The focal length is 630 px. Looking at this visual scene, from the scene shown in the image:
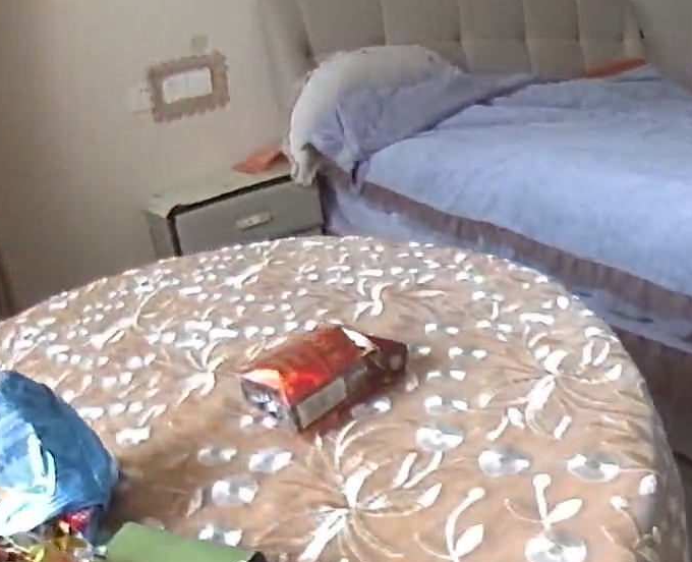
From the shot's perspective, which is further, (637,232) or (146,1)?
(146,1)

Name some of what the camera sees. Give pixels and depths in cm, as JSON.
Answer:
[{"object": "round table", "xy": [420, 536], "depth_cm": 25.0}, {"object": "red crushed cigarette-style packet", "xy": [325, 373], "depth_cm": 34.9}, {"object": "crumpled blue plastic bag", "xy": [41, 450], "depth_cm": 27.6}]

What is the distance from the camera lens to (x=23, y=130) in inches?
69.34

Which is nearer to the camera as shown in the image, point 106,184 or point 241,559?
point 241,559

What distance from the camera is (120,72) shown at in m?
1.874

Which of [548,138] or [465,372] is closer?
[465,372]

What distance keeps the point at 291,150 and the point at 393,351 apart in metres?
1.516

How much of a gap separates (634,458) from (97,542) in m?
0.277

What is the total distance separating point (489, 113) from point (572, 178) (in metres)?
0.724

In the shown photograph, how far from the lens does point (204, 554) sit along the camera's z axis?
0.232 metres

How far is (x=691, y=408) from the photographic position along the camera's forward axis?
92.1 centimetres

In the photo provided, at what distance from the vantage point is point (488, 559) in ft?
0.744

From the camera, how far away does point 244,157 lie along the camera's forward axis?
2.148 m

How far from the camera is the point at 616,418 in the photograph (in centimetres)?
29.9

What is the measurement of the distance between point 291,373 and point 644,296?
77.6 centimetres

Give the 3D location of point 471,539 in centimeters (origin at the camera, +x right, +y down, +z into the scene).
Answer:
(5.0, 10.7, 24.0)

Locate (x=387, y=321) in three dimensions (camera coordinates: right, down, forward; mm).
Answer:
(31, 30, 472)

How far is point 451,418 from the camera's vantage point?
0.333 m
